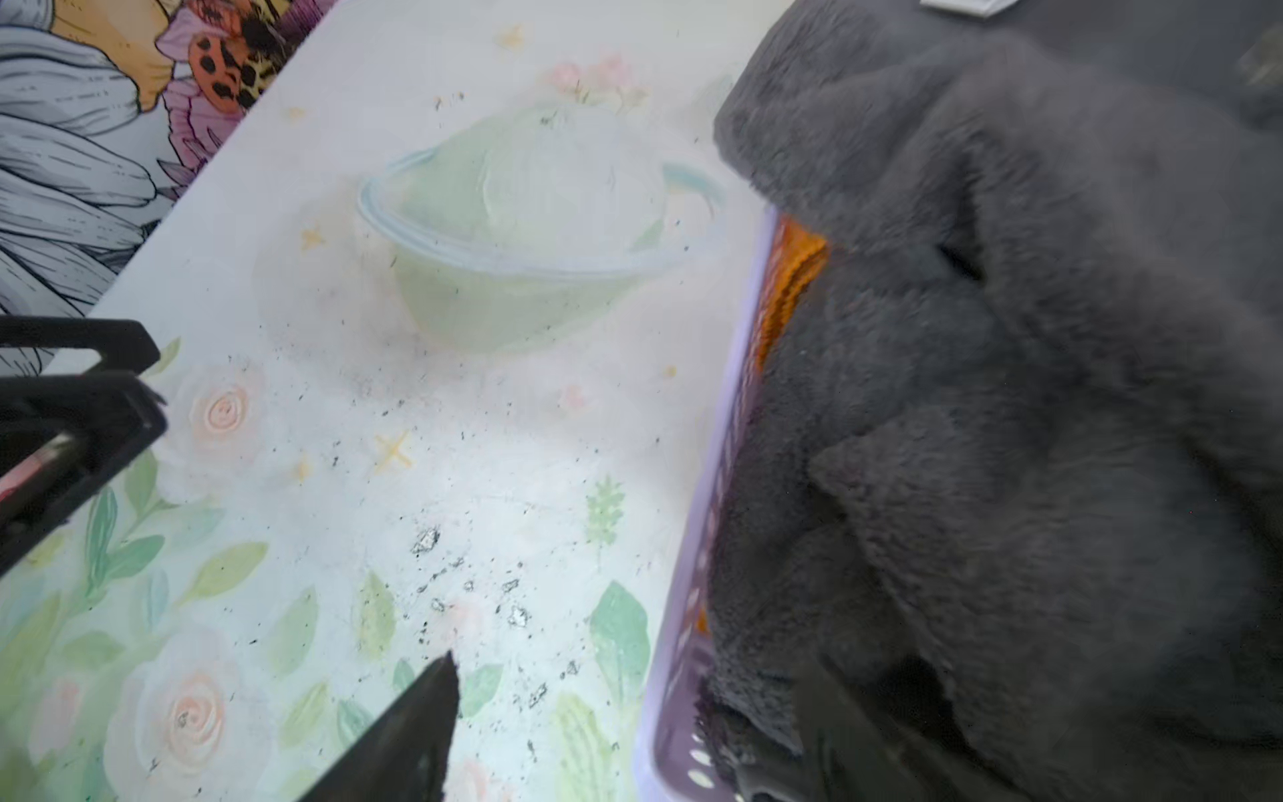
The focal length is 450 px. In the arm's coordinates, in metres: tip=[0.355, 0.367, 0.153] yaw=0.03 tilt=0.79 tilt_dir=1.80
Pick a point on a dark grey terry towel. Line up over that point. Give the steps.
Dark grey terry towel: pixel (1004, 502)
Spot straight below the gripper: (679, 619)
Error right in the image ≈ 0.096 m
Error up in the image ≈ 0.036 m
Image right, in the arm's axes = (cos(yaw), sin(yaw)) = (cos(0.03), sin(0.03)) = (1.000, 0.030)
Image up, in the arm's axes = (-sin(yaw), cos(yaw)) = (-0.030, 1.000)
Move = error right · image right + error up · image up = 0.096 · (1.000, 0.030) + 0.036 · (-0.030, 1.000) = (0.095, 0.039) m
Goal = tip + move = (0.355, 0.367) + (0.095, 0.039) = (0.450, 0.406) m
Distance to move = √(0.095² + 0.039²) = 0.103 m
Lined up before moving (within 0.02 m)? 0.103 ≥ 0.02, so no
